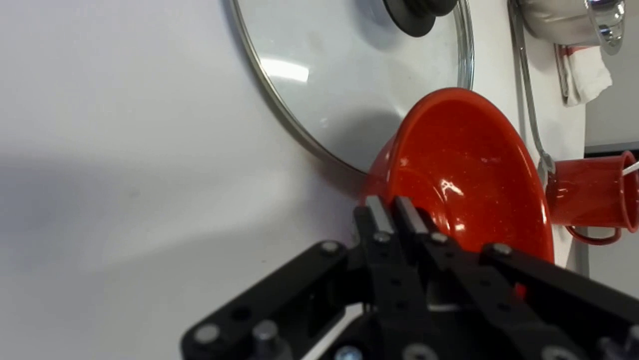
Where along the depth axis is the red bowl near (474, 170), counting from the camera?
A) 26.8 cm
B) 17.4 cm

A

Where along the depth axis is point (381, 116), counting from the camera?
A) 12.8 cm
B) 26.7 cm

B

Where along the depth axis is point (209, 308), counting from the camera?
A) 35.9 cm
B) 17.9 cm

B

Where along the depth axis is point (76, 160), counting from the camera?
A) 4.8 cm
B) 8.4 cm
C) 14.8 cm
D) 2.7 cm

C

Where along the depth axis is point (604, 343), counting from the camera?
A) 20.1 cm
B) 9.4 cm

B

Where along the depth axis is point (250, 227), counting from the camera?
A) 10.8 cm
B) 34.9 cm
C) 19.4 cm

C

